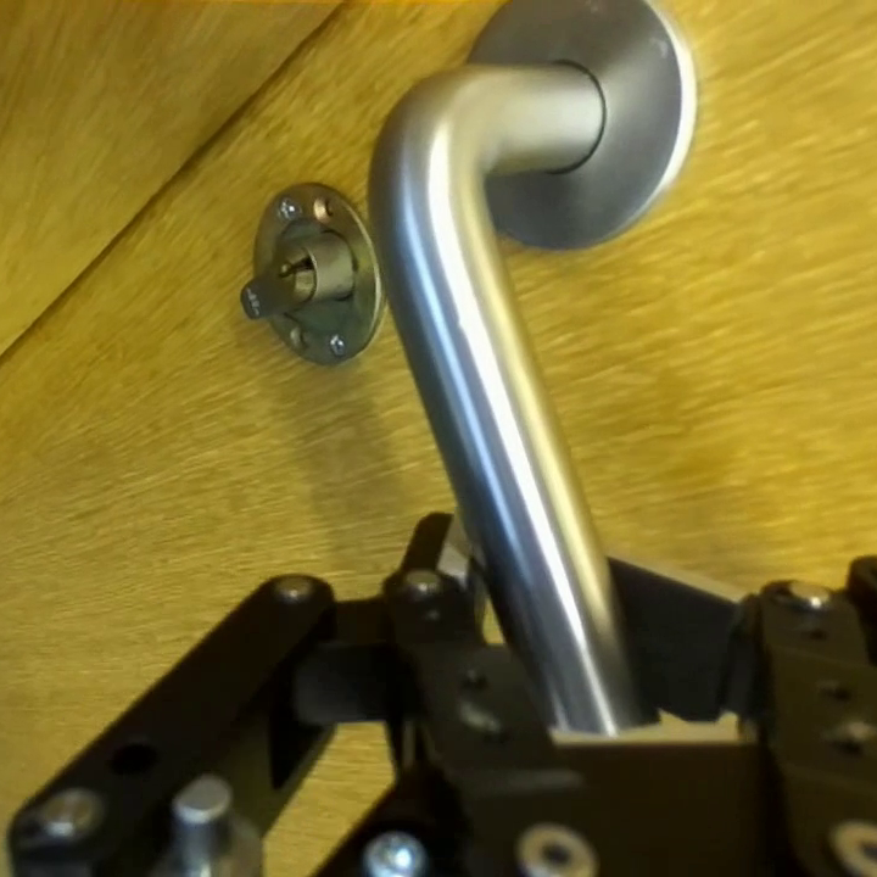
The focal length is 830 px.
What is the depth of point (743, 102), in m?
0.14
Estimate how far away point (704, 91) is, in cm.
14.2
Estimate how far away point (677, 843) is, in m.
0.08
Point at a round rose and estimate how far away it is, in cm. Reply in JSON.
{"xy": [636, 160], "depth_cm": 14.9}
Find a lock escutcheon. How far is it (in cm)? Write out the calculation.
Position in the image: (348, 322)
Edge pixels: (298, 353), (340, 193)
Apparent span = sqrt((340 - 298)^2 + (353 - 193)^2) = 165 px
Physical span ≈ 4.6 cm
Distance from the camera = focal length * physical span / apparent span = 830 * 4.6 / 165 = 23.1 cm
